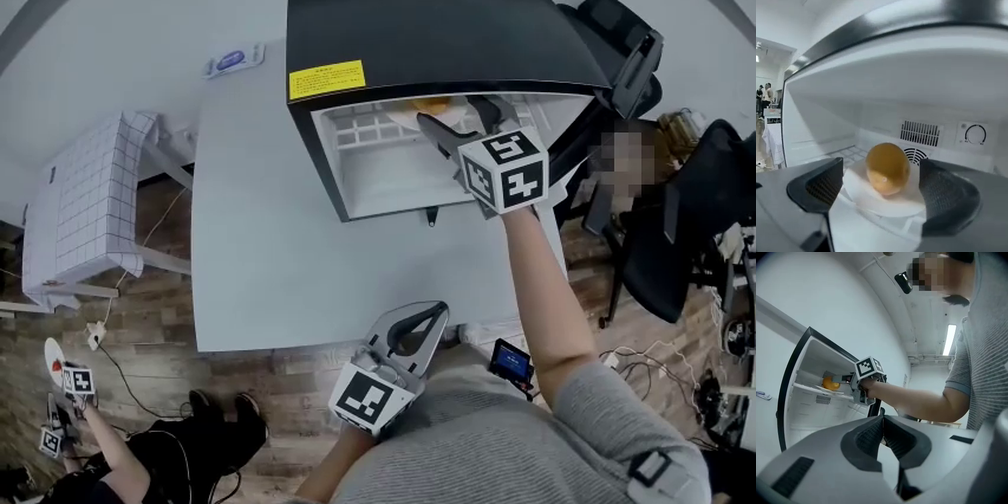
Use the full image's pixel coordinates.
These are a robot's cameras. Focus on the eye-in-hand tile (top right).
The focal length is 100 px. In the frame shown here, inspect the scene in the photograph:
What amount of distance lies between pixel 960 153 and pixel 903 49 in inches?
10.50

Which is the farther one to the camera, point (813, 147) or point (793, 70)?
point (813, 147)

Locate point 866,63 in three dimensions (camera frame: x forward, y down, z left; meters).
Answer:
(0.060, -0.042, 0.011)

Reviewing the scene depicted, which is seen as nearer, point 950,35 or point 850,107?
point 950,35

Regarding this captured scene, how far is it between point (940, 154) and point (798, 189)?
10.68 inches

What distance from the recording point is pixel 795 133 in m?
0.158

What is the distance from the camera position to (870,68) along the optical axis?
67mm

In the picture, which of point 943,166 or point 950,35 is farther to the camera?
point 943,166

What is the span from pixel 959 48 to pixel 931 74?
0.033m

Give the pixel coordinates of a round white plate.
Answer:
[861, 203]

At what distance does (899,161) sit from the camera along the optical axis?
5.05 inches

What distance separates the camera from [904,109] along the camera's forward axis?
25.3 centimetres

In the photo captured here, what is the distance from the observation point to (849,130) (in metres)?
0.269

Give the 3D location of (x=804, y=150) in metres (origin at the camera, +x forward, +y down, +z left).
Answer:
(0.177, 0.055, 0.156)

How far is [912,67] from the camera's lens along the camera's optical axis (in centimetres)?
6.0

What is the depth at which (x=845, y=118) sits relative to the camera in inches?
9.85

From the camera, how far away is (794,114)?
14.9cm

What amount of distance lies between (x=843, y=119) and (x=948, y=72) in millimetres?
236
